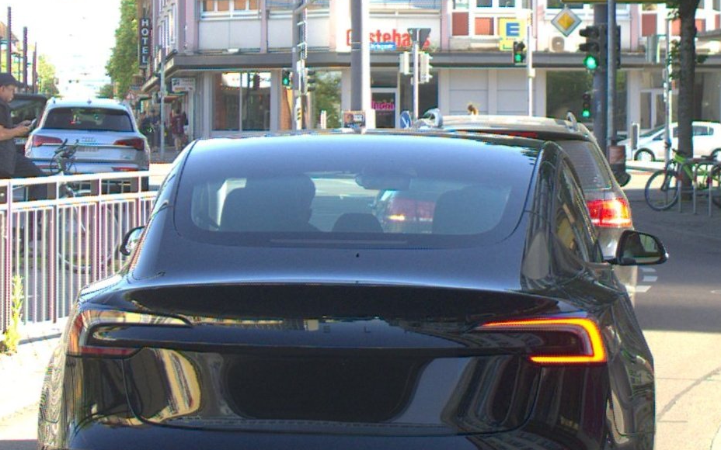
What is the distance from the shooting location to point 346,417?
23.8ft

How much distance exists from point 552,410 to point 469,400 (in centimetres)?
24

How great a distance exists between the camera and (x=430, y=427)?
727cm

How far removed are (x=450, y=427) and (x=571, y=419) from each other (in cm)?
33

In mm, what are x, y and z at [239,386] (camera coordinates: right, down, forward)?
(-326, 436, 7212)

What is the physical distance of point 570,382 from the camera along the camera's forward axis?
291 inches

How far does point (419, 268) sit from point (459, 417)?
1.43 ft

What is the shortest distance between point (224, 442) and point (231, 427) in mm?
101

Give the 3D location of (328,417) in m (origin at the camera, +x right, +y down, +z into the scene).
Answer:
(-0.09, 0.52, 7.25)

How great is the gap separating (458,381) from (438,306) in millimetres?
215

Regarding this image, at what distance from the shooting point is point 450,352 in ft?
23.9

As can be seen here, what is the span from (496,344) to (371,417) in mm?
393

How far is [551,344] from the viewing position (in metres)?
7.38

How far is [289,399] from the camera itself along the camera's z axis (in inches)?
286

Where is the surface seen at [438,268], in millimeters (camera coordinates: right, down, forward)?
(215, 121, 7380)

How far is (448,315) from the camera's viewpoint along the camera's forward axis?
7.26 m

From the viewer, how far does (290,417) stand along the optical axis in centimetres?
724

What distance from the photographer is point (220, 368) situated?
23.9ft
